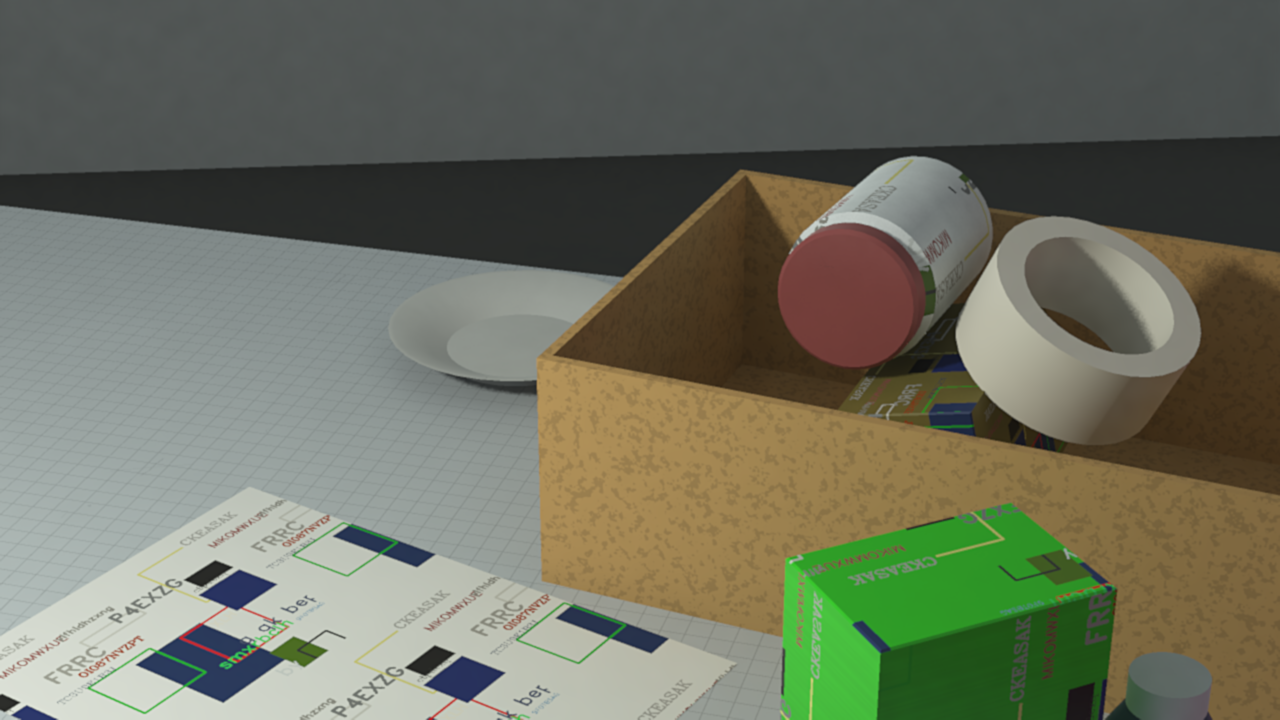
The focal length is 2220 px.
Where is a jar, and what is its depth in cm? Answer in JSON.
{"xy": [884, 263], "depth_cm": 104.2}
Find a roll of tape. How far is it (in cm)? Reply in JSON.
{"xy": [1058, 363], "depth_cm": 100.3}
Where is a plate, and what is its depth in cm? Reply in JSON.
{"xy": [492, 322], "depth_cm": 132.6}
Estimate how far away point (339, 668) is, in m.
1.004
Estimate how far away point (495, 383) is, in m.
1.257
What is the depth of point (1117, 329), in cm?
108.2
